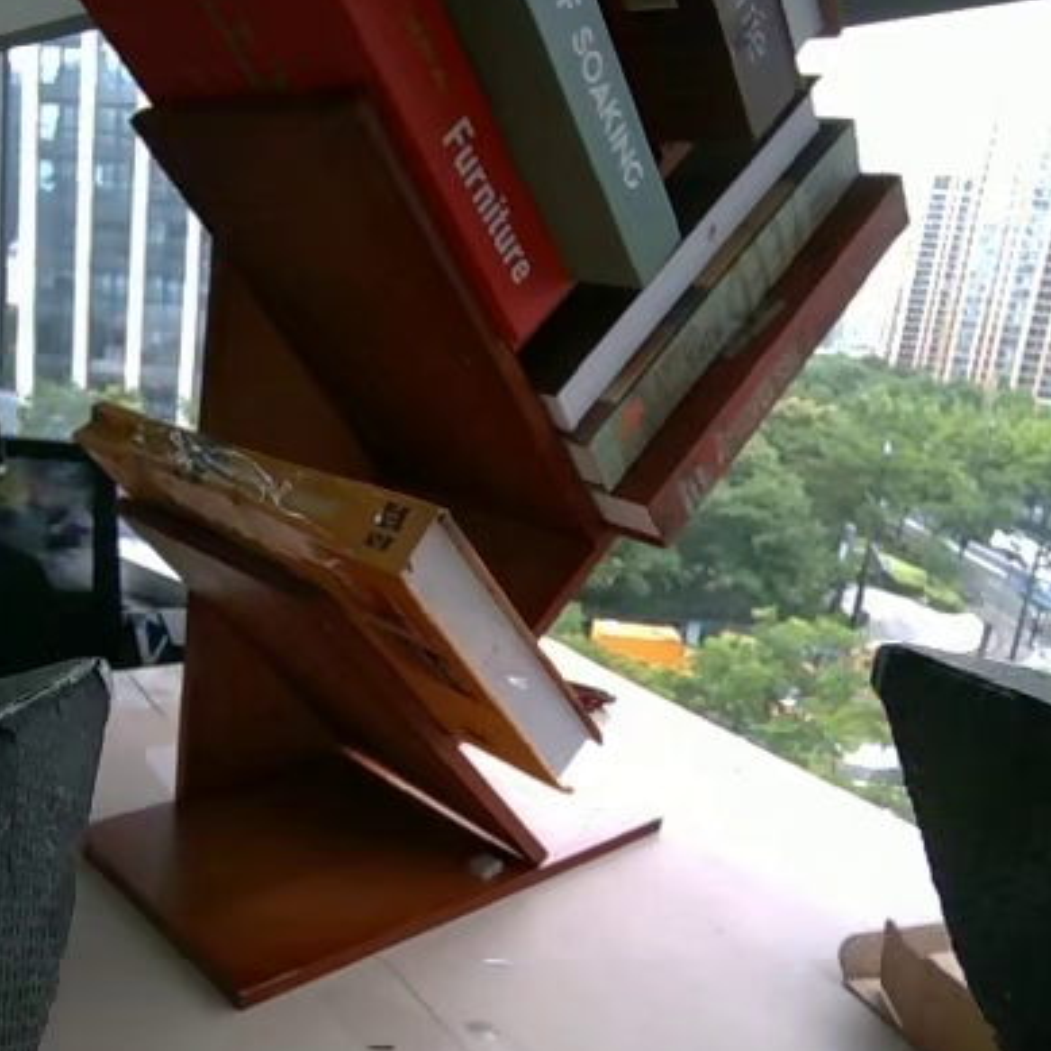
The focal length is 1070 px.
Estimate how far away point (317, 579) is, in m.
0.39
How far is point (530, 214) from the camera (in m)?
0.37
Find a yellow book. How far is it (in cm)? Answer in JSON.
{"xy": [379, 549], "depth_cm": 32.5}
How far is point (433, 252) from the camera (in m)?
0.35
